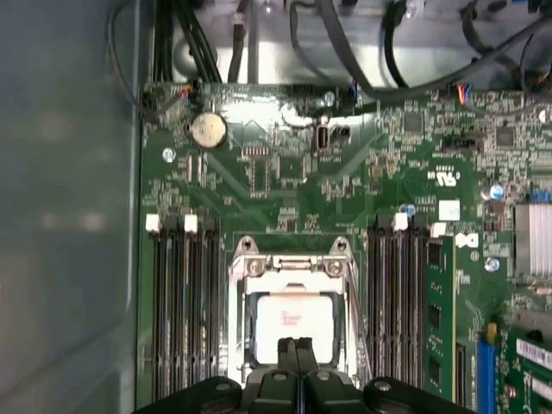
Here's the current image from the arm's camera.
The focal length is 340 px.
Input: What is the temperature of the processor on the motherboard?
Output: Can't tell from the photo.
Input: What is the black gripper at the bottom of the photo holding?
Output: Nothing that can be seen.
Input: For the log: distance between the spot at pixel x=436, y=39 and the cpu located at x=293, y=318?
Output: 8.0 in
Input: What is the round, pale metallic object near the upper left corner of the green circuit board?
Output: It is a coin cell battery.
